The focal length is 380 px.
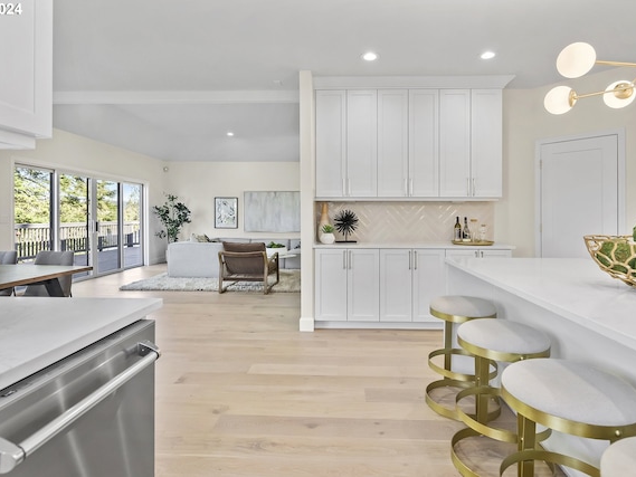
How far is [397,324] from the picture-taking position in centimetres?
389

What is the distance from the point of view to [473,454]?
5.81ft

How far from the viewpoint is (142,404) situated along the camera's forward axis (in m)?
1.10

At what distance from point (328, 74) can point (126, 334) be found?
350cm

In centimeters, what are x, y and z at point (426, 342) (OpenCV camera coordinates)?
(101, 96, 345)

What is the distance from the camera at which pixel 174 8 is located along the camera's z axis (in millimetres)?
2740

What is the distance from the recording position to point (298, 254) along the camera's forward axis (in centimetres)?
770

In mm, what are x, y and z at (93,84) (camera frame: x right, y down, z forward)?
(-2459, -1691, 4199)

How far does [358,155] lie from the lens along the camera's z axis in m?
4.00

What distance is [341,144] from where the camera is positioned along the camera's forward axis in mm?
4002

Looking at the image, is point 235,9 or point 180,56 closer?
point 235,9

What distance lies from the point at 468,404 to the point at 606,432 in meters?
1.36

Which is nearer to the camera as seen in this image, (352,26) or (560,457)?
(560,457)

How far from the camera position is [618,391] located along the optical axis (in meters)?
1.09

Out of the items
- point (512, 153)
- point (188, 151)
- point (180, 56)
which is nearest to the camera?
point (180, 56)

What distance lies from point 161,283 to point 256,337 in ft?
11.3

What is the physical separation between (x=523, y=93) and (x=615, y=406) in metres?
4.00

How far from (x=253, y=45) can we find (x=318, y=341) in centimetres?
270

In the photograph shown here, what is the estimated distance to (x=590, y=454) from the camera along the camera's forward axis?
152cm

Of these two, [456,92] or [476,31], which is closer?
[476,31]

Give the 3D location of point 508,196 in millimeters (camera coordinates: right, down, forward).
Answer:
(2149, -479, 4185)

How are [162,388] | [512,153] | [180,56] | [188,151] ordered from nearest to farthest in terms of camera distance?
[162,388] < [180,56] < [512,153] < [188,151]

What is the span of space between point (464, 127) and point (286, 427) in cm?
337
